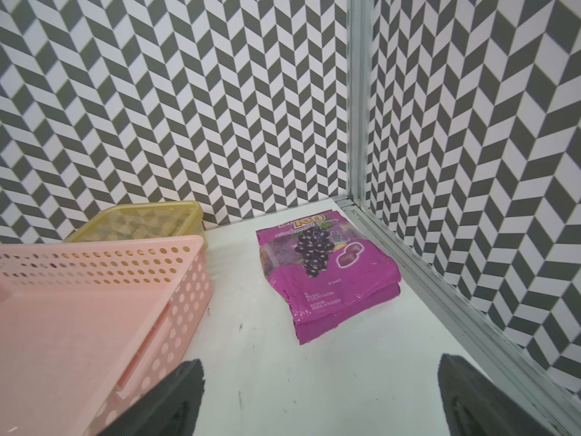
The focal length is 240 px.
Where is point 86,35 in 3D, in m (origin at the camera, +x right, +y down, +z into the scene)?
(-0.282, -0.234, 0.340)

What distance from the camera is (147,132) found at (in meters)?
0.417

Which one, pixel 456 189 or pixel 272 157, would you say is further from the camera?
pixel 272 157

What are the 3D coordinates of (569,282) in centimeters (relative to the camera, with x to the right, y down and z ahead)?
(26.4, 5.7, 22.8)

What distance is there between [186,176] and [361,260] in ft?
1.167

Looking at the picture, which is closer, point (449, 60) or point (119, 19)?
point (449, 60)

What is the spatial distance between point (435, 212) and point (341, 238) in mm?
165

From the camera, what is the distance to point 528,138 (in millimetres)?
234

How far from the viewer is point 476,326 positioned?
299mm

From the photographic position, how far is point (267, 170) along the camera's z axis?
1.666 feet

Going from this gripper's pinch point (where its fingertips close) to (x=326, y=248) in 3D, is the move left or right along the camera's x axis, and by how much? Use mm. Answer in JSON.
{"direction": "right", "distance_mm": 39}

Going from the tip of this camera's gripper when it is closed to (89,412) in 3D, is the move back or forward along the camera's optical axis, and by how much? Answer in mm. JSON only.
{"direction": "forward", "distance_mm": 54}

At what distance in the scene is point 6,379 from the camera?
0.836 ft

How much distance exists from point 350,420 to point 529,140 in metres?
0.291

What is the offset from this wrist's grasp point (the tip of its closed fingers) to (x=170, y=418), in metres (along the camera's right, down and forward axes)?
(-0.046, 0.011, -0.012)

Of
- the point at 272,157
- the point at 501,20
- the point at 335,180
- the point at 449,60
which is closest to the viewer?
the point at 501,20

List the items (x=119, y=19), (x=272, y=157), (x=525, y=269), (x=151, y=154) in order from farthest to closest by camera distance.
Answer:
(x=272, y=157), (x=151, y=154), (x=119, y=19), (x=525, y=269)

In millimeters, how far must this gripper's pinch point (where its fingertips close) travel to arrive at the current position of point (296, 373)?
177

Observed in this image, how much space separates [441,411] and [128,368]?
0.849ft

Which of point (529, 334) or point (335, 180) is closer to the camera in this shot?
point (529, 334)

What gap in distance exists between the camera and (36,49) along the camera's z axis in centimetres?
33.3

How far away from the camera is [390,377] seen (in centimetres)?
22.9

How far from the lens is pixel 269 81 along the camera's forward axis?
1.430ft

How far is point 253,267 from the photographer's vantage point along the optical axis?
0.377 meters

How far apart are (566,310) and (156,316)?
38.4cm

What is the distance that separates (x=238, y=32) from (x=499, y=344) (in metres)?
0.534

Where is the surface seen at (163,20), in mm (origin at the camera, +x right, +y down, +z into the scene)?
(-183, -265, 357)
